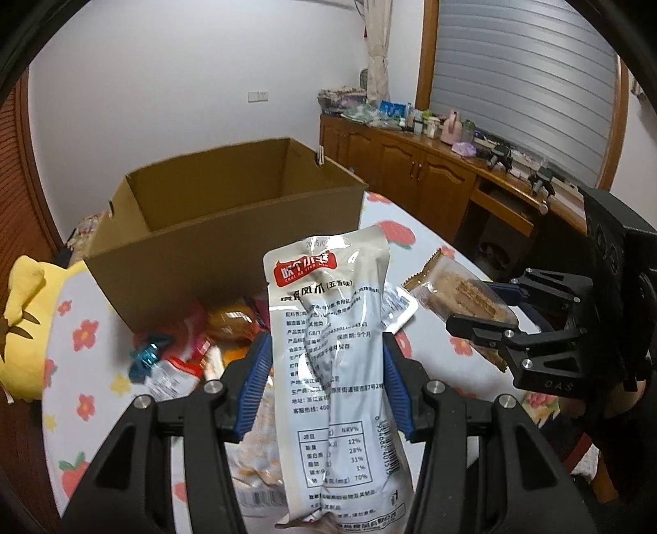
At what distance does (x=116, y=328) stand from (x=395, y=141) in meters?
1.672

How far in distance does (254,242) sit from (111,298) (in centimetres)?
17.1

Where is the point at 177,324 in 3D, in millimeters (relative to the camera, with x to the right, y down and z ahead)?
(-178, 60, 259)

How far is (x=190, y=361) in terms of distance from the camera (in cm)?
21.5

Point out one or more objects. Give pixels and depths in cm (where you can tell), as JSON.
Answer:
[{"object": "cluttered wooden sideboard", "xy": [411, 160], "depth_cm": 138.9}, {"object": "wall switch plate", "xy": [255, 97], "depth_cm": 160.6}, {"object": "pale curtain", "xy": [378, 49]}, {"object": "yellow plush toy", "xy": [29, 325]}, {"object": "grey snack pouch", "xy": [333, 353], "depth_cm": 10.6}]

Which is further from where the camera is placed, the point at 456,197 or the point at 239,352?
the point at 456,197

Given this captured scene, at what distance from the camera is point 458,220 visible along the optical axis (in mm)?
1259

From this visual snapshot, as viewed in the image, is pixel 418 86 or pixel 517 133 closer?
pixel 517 133

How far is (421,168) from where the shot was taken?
1.349m

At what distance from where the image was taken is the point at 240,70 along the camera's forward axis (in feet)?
4.536

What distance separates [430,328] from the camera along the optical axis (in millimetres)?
280

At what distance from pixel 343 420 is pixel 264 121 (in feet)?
7.284

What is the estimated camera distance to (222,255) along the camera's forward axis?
0.235m

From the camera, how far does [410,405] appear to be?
73 millimetres

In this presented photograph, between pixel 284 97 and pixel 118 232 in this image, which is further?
pixel 284 97

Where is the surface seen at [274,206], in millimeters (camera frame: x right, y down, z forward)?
(-48, -62, 227)

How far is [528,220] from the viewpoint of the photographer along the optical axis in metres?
0.884

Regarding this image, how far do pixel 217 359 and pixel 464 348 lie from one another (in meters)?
0.272
